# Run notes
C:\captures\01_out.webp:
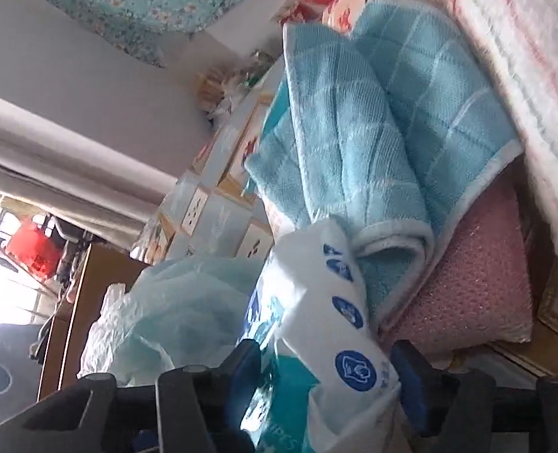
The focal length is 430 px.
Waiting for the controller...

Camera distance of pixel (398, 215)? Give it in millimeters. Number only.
161

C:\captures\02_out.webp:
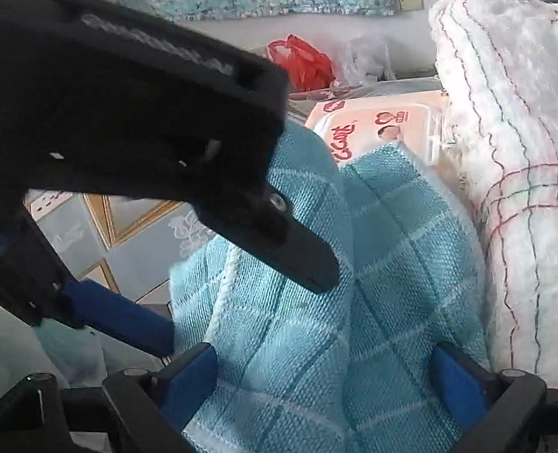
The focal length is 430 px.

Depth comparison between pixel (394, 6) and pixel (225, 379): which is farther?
pixel (394, 6)

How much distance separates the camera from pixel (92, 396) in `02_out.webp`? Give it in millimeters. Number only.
80

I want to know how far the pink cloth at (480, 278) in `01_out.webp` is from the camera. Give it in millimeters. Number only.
156

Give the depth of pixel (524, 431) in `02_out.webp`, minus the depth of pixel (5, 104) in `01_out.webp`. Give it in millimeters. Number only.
-1512

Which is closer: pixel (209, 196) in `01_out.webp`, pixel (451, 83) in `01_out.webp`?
pixel (451, 83) in `01_out.webp`

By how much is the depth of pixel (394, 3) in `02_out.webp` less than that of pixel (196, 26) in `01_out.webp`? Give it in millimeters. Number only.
616

